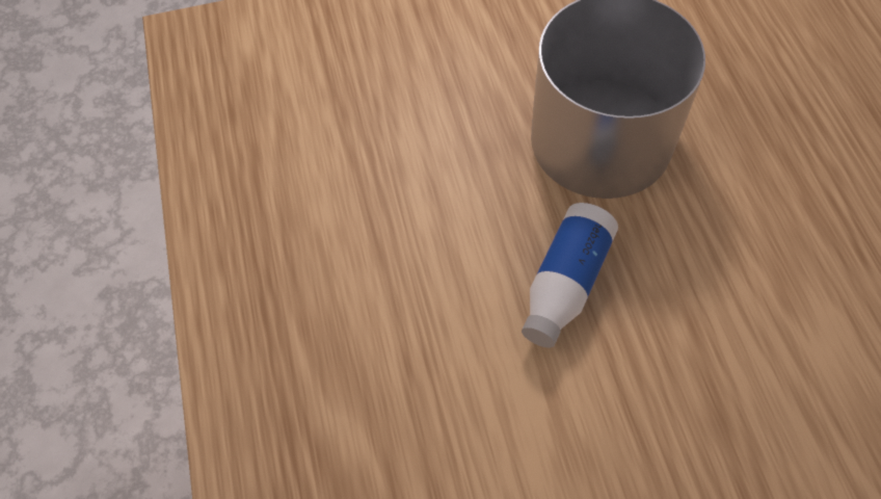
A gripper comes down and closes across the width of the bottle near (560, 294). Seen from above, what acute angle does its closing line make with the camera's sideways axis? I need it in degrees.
29
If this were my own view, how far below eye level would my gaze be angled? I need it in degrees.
61
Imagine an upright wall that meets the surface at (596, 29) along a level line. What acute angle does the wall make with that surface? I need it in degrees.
0
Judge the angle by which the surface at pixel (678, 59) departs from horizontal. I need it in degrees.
90
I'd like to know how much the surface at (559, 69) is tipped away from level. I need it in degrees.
89
